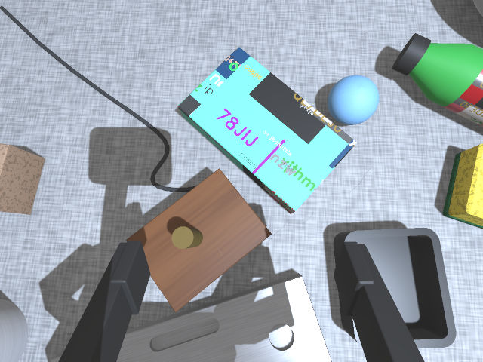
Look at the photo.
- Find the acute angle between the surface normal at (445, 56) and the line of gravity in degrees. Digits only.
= 25
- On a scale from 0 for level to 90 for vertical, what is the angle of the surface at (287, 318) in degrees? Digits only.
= 0
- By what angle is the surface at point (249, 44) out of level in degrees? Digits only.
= 0
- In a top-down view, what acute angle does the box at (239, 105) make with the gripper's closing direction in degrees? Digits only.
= 43
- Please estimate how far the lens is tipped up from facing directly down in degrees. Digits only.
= 12
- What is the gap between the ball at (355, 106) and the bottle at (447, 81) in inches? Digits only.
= 1
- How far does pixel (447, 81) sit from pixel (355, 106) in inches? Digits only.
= 3
